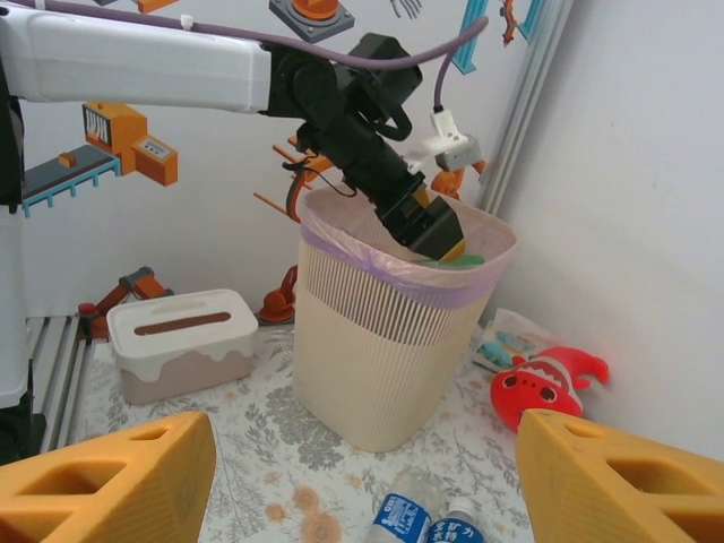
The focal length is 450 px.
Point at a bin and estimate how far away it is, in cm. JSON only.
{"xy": [386, 321], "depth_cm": 48.6}
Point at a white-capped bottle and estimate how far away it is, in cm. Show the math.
Position in the image: (413, 502)
Endpoints: (384, 501), (429, 525)
Apparent span = sqrt((429 - 384)^2 + (525 - 501)^2) = 51 px
True span: about 5.3 cm
Depth = focal length * true span / apparent span = 450 * 5.3 / 51 = 46.8 cm
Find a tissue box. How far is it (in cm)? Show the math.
Position in the image: (184, 344)
Endpoints: (116, 358), (256, 324)
Apparent span = sqrt((256 - 116)^2 + (358 - 324)^2) = 144 px
True span: about 18.5 cm
Depth = focal length * true span / apparent span = 450 * 18.5 / 144 = 57.8 cm
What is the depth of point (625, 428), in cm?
70.2
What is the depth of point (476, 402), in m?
0.732
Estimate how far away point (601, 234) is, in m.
0.738
